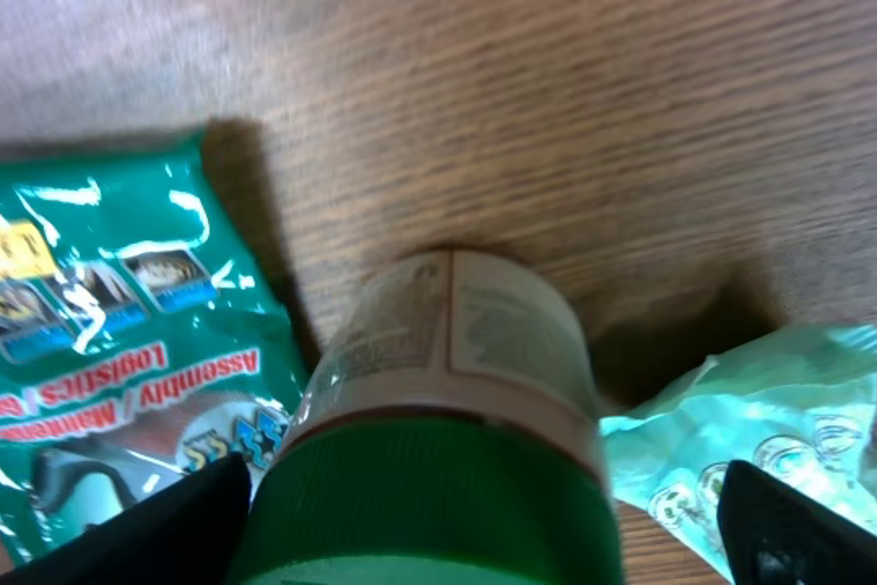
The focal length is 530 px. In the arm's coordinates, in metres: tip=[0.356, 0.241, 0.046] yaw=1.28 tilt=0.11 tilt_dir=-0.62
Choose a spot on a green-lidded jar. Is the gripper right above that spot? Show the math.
Green-lidded jar: pixel (432, 486)
Where the gripper would land: (492, 307)
Error right in the picture ≈ -0.005 m
Error up in the picture ≈ 0.021 m, ignoring height (the point only appears below the landing spot because of the viewpoint)
Picture right, in the arm's axes = (cos(yaw), sin(yaw)) = (cos(1.28), sin(1.28)) = (0.287, 0.958)
Picture up, in the arm's axes = (-sin(yaw), cos(yaw)) = (-0.958, 0.287)
Move = error right × picture right + error up × picture up = -0.005 × (0.287, 0.958) + 0.021 × (-0.958, 0.287) = (-0.022, 0.001) m
Goal = tip + move = (0.356, 0.241) + (-0.022, 0.001) = (0.334, 0.242) m
Distance to move = √((-0.022)² + 0.001²) = 0.022 m
Lined up (within 0.02 m)? 0.022 ≥ 0.02, so no
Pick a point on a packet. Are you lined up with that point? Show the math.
Packet: pixel (137, 372)
Where the gripper would land: (492, 307)
Error right in the picture ≈ -0.091 m
Error up in the picture ≈ -0.009 m
Picture right, in the arm's axes = (cos(yaw), sin(yaw)) = (cos(1.28), sin(1.28)) = (0.287, 0.958)
Picture up, in the arm's axes = (-sin(yaw), cos(yaw)) = (-0.958, 0.287)
Move = error right × picture right + error up × picture up = -0.091 × (0.287, 0.958) + (-0.009) × (-0.958, 0.287) = (-0.017, -0.090) m
Goal = tip + move = (0.356, 0.241) + (-0.017, -0.090) = (0.339, 0.151) m
Distance to move = √((-0.017)² + (-0.090)²) = 0.092 m
Lined up (within 0.02 m)? 0.092 ≥ 0.02, so no
